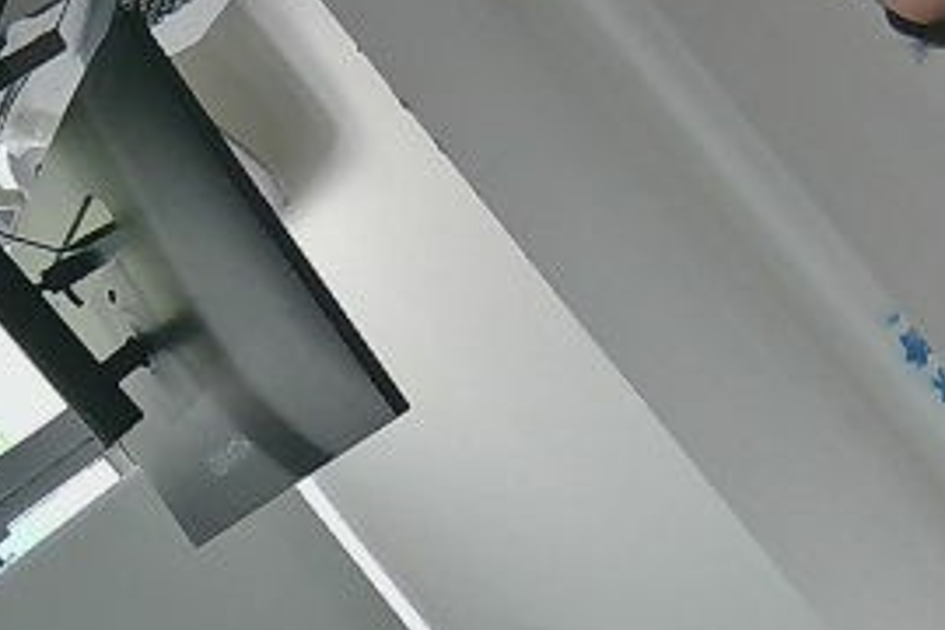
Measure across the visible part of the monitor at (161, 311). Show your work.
True size ≈ 31.1 cm
Endpoints: (49, 148), (283, 488)
Apparent size = √((283 - 49)² + (488 - 148)²) = 413 px
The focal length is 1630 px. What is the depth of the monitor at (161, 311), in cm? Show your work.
Distance from the camera = focal length · true size / apparent size = 1630 · 31.1 / 413 = 122.7 cm
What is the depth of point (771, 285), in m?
2.548
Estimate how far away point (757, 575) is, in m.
2.420
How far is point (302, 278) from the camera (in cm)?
103.8
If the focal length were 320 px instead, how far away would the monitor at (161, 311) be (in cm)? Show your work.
Distance from the camera = focal length · true size / apparent size = 320 · 31.1 / 413 = 24.1 cm
